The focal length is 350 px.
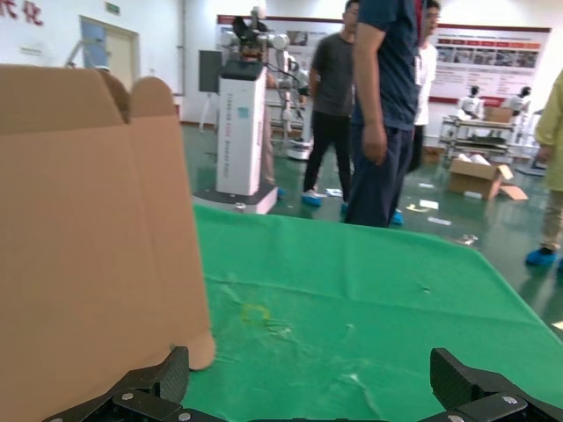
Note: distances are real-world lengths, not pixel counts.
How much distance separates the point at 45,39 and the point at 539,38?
22.627 feet

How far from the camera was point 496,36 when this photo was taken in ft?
16.671

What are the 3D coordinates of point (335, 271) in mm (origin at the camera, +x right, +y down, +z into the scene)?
(91, 102, 604)

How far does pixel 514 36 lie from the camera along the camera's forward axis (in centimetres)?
502.9

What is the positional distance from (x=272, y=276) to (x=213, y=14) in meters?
6.316

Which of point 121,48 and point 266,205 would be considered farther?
point 121,48

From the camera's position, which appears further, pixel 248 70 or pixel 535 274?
pixel 248 70

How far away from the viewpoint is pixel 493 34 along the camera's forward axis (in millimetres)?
5088

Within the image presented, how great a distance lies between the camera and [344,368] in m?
0.385

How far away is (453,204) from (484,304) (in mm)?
3248

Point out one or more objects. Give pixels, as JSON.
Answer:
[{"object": "box lid", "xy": [98, 238]}]

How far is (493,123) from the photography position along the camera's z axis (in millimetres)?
4723

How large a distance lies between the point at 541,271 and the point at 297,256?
2.272 meters

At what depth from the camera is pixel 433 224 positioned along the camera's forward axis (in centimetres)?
285.1

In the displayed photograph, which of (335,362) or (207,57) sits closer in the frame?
(335,362)

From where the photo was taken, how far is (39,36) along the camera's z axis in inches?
175.33

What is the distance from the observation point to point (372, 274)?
60.0 centimetres

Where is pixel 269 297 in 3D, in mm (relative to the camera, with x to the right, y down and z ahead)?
(-20, 125, 510)
